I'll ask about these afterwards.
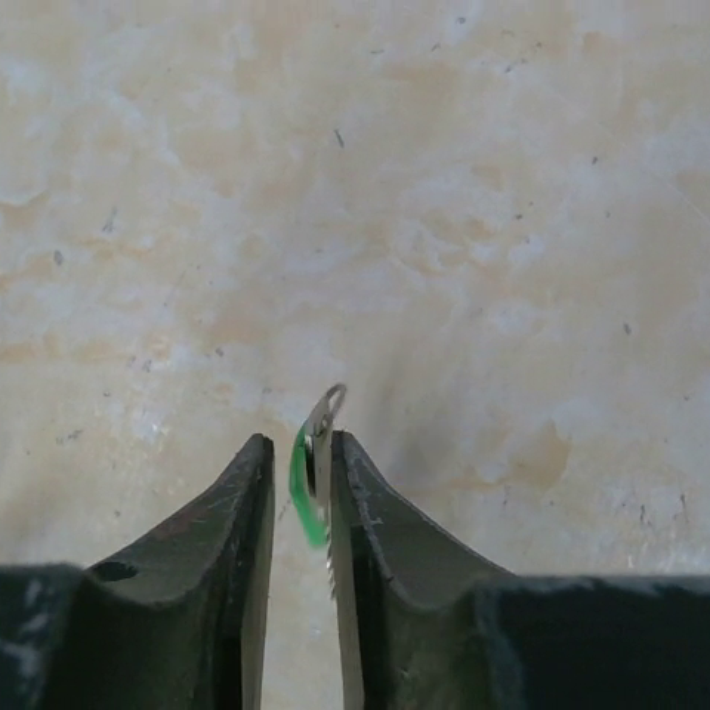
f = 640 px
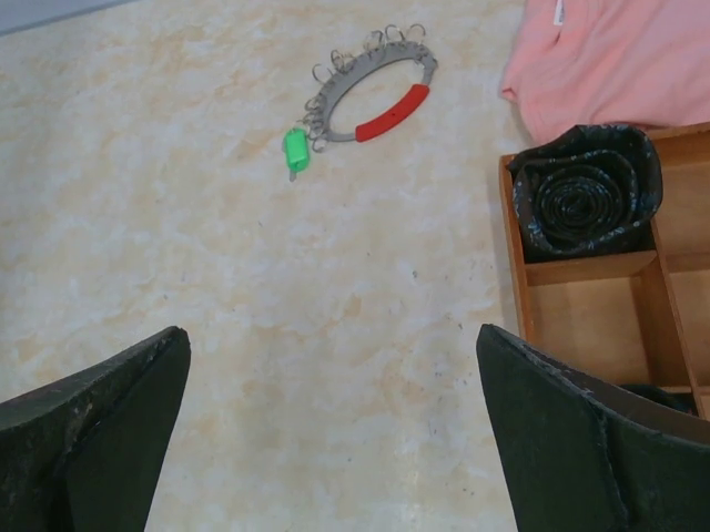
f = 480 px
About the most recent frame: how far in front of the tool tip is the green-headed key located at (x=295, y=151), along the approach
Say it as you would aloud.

Three hundred six millimetres.

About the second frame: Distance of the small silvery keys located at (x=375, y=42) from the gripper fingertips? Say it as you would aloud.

Four hundred twenty-three millimetres.

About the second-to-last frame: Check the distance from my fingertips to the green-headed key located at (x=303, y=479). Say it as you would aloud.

Sixty-seven millimetres.

